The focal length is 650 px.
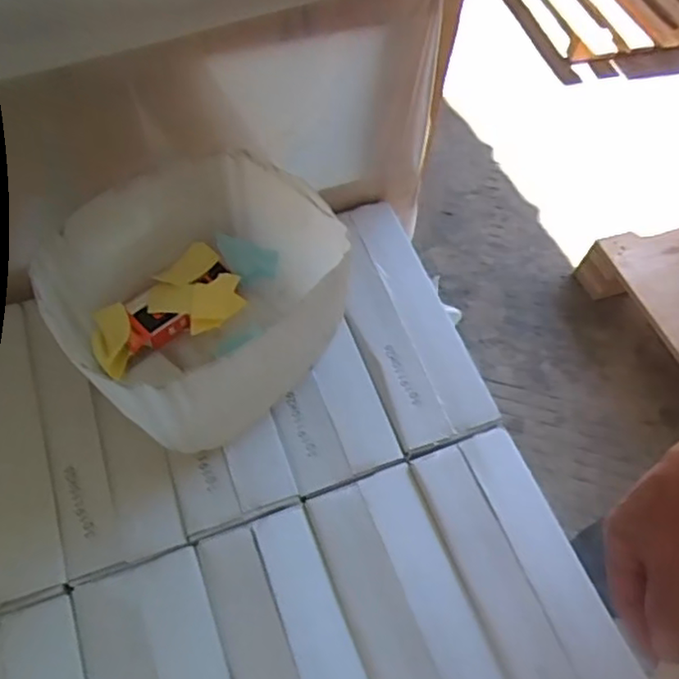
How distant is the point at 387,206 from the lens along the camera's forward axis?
0.827 meters

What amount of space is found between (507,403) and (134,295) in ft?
2.546

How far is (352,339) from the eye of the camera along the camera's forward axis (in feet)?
2.327

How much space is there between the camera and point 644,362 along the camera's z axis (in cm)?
132.3

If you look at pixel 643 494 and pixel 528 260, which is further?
pixel 528 260

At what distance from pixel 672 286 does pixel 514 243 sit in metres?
0.331

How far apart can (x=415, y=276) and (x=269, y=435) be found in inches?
10.39

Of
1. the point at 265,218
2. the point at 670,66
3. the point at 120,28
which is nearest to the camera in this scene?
the point at 120,28

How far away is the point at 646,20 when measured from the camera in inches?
76.34

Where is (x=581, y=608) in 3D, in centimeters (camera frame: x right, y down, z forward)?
(21.4, 23.8, 57.9)

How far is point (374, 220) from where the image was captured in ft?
2.663

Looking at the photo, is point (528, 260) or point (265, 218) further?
point (528, 260)

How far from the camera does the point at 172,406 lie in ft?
1.654

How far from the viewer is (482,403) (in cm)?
68.6

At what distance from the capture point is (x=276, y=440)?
0.653m

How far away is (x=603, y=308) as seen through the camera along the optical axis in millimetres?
1366

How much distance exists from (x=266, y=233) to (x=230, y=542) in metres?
0.301

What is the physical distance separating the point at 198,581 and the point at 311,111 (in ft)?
1.547

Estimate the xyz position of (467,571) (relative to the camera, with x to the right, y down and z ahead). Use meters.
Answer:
(0.118, 0.212, 0.599)

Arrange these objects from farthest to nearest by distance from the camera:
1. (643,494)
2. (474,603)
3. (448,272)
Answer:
(448,272) > (474,603) > (643,494)

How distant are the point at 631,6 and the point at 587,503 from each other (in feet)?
5.263

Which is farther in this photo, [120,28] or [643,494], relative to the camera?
[120,28]

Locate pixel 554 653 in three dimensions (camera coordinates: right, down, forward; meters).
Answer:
(0.185, 0.269, 0.561)
